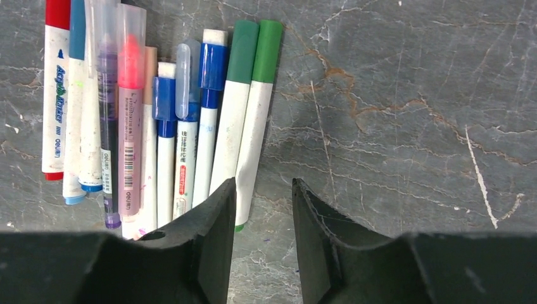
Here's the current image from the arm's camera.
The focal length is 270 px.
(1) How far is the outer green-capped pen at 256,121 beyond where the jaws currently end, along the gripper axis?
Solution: 1.1 inches
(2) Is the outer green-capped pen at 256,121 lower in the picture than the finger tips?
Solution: no
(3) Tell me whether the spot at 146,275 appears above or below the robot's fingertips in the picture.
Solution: below
